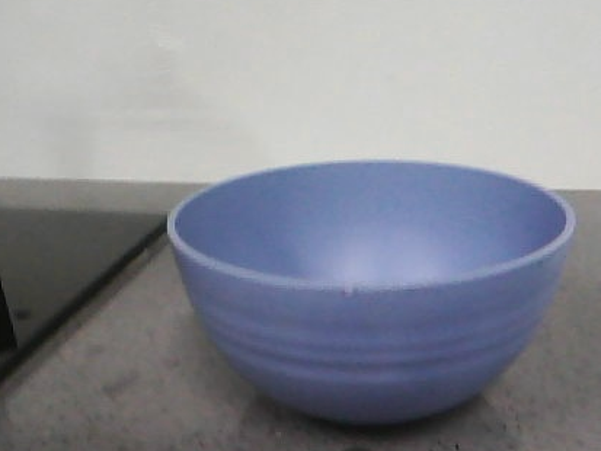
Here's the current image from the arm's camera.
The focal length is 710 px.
I'm wondering whether the light-blue bowl is less wide than 8 in. (Y/N)
Y.
